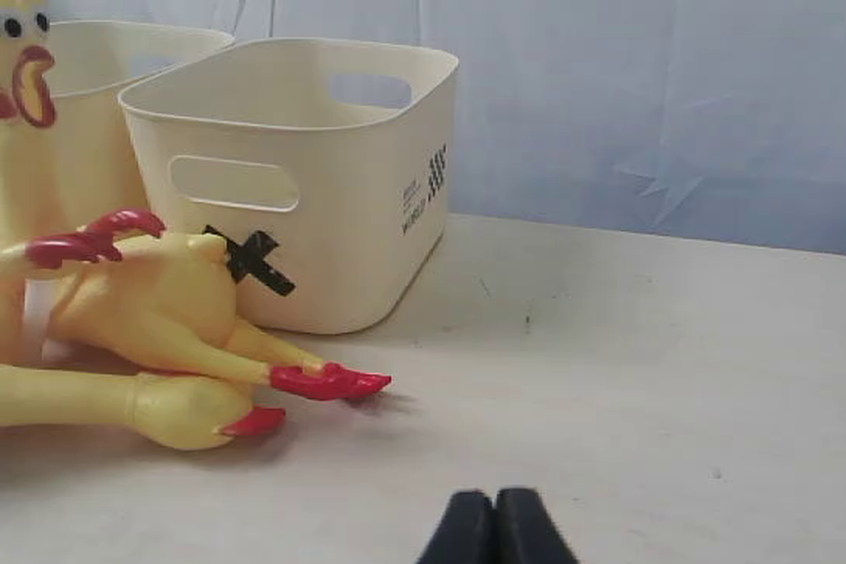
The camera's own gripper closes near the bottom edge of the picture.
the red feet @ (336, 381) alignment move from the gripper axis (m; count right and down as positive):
-0.08, 0.10
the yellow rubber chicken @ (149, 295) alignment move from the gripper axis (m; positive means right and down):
-0.18, 0.05
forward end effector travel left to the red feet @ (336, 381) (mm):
292
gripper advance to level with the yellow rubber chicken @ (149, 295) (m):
0.30
